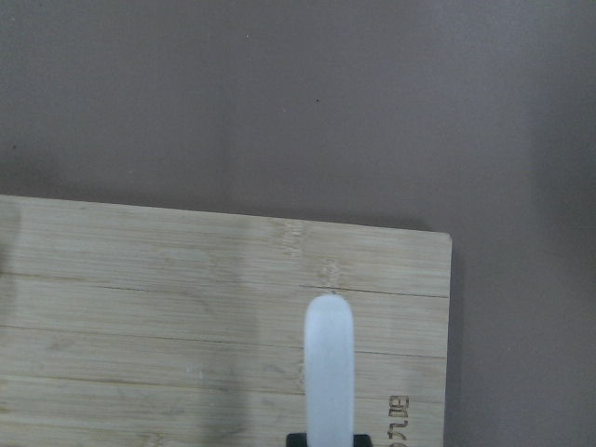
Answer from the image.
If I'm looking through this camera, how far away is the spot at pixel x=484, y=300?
24.3 centimeters
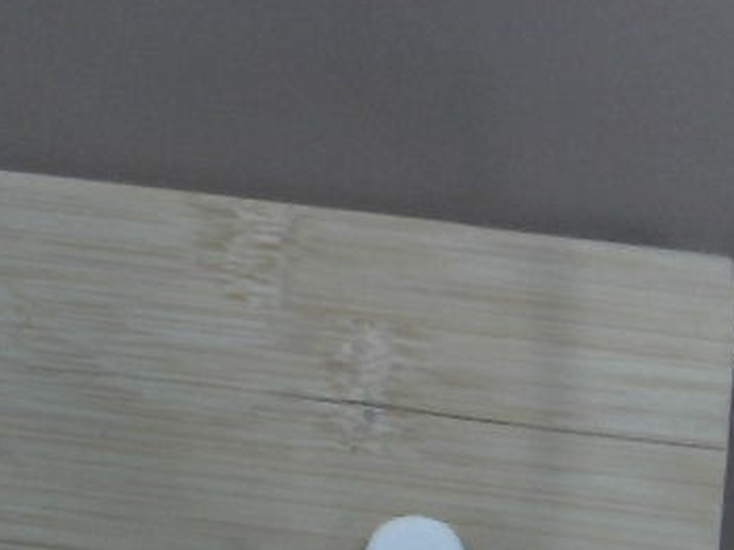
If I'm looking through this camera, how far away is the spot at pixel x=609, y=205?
18.8 centimeters
